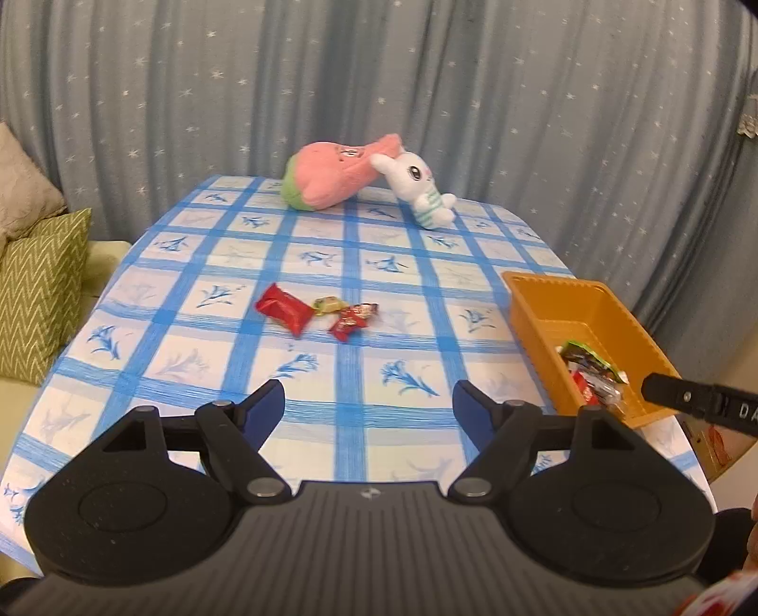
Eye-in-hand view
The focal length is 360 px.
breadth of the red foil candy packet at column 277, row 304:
1.3 in
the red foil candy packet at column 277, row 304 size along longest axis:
2.4 in
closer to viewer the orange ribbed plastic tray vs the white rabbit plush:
the orange ribbed plastic tray
